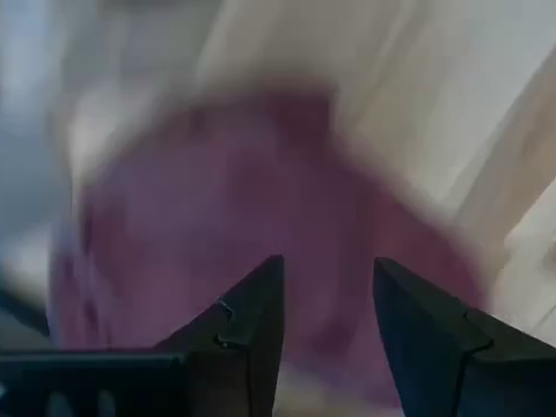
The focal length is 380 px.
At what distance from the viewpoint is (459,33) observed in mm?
202

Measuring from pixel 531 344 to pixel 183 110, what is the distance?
23.4cm

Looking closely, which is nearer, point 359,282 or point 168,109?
point 359,282

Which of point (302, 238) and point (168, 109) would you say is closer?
point (302, 238)

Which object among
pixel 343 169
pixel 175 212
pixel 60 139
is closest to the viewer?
pixel 175 212

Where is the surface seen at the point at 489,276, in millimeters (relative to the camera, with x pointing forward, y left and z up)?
(227, -134, -43)

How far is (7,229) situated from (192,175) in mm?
137

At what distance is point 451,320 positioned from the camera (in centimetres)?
6.7

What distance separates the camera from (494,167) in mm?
213

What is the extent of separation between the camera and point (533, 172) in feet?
0.683

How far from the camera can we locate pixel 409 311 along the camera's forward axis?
0.076 meters

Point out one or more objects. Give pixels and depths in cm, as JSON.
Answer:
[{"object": "hat", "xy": [276, 184], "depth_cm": 20.3}]

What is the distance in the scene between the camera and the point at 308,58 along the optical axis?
224 mm

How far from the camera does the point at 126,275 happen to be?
0.200m

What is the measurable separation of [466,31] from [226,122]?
0.142 meters

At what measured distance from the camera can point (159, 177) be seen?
0.187m

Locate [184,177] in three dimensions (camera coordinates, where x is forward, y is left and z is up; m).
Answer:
(0.185, 0.045, 0.015)

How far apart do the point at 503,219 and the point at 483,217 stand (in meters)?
0.011
